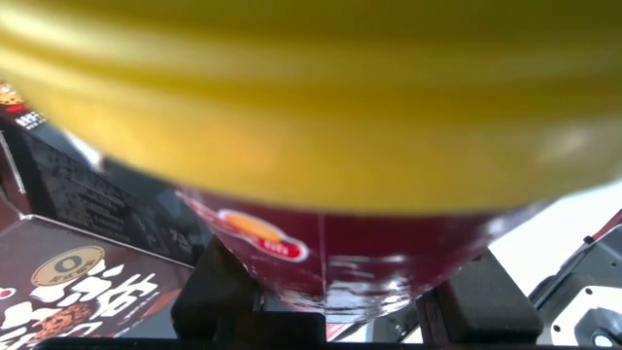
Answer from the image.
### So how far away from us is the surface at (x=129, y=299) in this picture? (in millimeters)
160 millimeters

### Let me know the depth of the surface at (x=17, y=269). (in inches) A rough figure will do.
4 inches

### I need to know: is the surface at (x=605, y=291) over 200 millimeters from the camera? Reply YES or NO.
YES

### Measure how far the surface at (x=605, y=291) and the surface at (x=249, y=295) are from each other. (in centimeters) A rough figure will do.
44 centimeters

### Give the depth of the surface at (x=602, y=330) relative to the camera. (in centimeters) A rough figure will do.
33 centimeters

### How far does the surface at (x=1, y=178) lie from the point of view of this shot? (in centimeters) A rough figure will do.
9 centimeters

